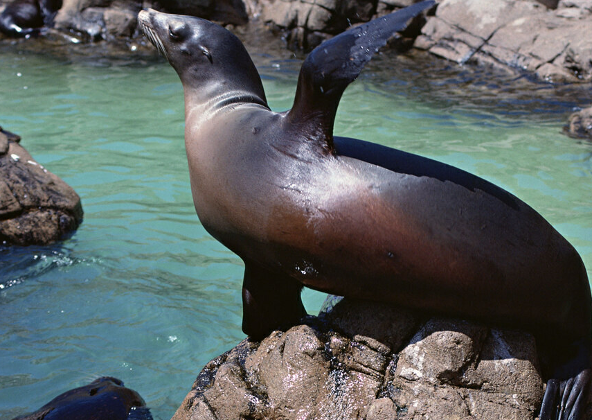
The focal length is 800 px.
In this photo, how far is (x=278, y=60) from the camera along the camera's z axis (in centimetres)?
1183

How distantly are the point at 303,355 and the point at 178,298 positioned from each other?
2458 mm

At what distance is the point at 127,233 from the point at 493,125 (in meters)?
4.50

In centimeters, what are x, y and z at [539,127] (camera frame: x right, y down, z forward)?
(267, -90, 869)

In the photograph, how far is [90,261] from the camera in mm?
5573

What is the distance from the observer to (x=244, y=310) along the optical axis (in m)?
3.08

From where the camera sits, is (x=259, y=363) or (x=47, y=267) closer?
(x=259, y=363)

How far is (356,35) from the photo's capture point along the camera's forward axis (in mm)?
2564

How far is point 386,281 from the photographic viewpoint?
266 centimetres

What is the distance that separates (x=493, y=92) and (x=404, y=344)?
796 centimetres

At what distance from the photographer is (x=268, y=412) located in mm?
2779

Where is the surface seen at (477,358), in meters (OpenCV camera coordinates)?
(0.62, 0.51, 2.71)

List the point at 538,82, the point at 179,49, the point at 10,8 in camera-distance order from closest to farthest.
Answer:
the point at 179,49 < the point at 538,82 < the point at 10,8

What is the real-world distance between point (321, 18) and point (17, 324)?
8.81m

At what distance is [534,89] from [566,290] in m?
7.94

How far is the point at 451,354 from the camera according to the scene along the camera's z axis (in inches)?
105

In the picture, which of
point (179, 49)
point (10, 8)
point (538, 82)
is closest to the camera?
point (179, 49)

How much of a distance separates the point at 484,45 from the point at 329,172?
9621 millimetres

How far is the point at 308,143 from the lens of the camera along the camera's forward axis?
8.90ft

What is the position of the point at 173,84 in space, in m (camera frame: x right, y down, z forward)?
(-1.66, -1.70, 10.80)

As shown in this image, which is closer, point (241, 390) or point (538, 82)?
point (241, 390)

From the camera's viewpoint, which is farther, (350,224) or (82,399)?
(82,399)

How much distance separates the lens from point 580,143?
26.7ft
